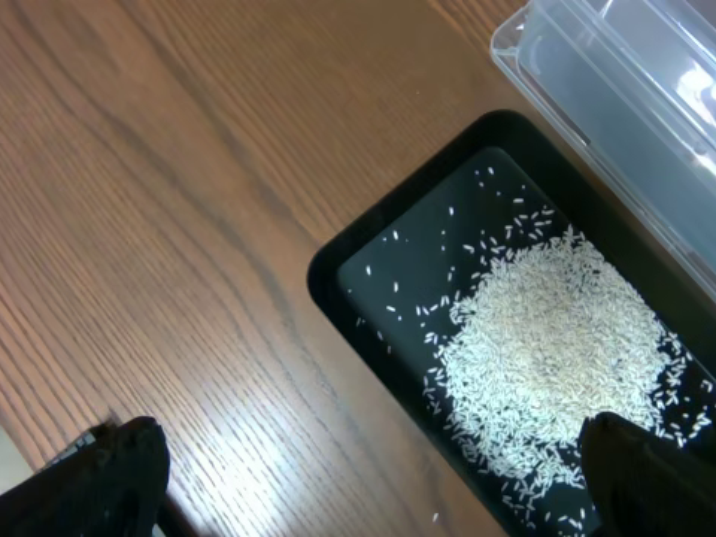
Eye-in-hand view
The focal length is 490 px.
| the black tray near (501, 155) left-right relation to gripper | Right |
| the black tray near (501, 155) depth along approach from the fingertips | 0.29 meters |
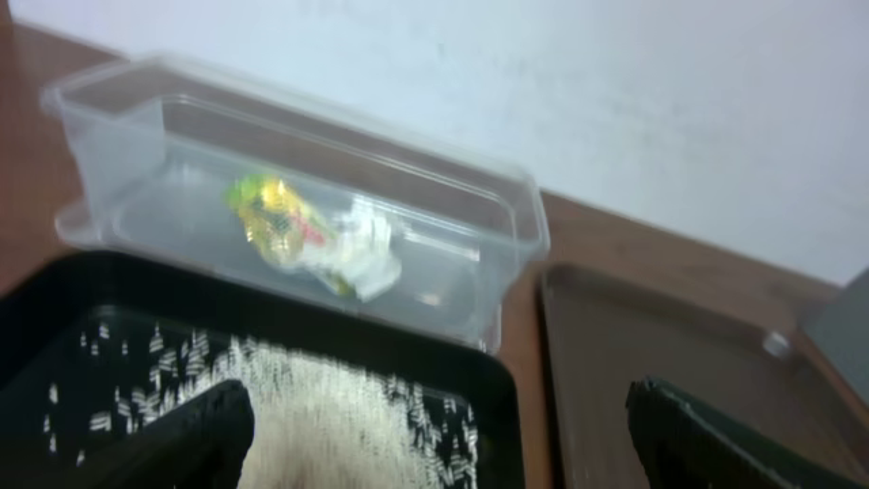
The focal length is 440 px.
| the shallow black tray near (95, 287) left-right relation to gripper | Left |
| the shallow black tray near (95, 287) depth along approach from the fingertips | 0.15 meters |
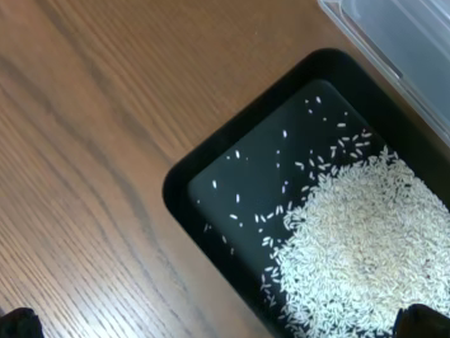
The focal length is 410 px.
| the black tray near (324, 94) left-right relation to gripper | Right |
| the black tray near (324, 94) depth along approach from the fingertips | 0.28 meters |
